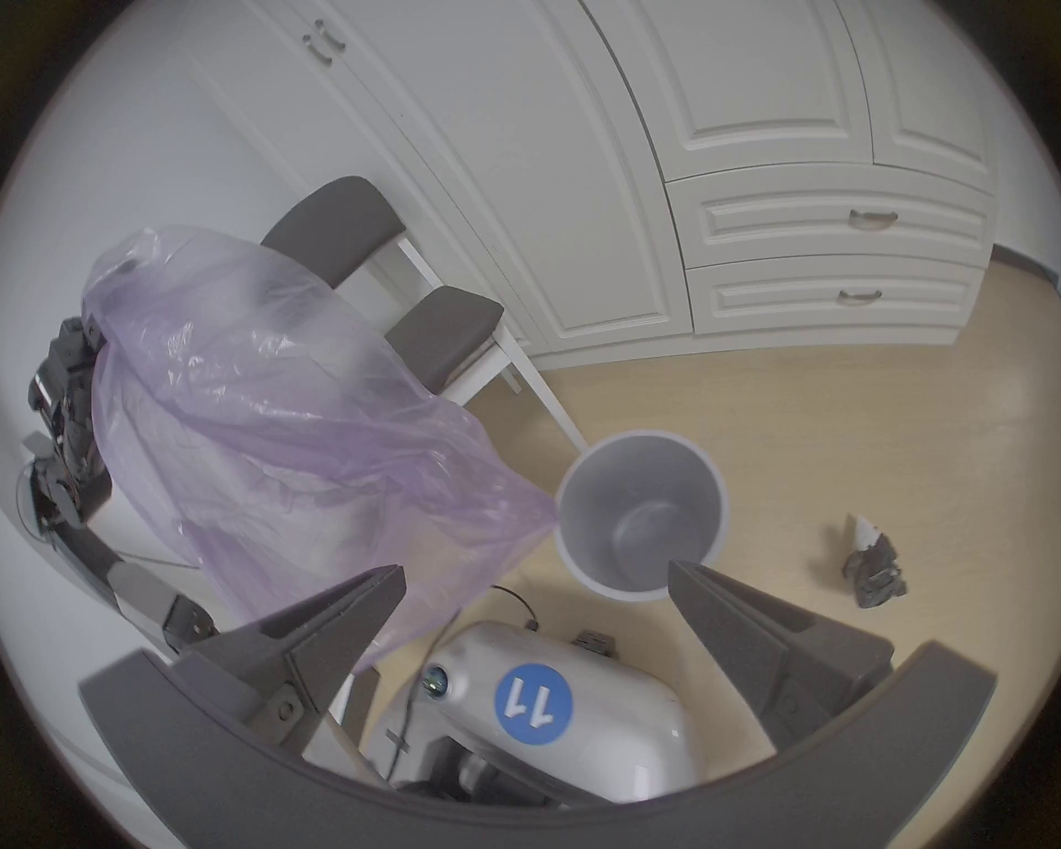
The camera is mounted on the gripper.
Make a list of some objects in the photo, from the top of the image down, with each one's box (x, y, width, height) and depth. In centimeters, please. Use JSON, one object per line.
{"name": "gray chair", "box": [261, 176, 326, 274], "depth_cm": 38.7}
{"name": "gray trash can", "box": [555, 431, 174, 170], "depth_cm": 53.1}

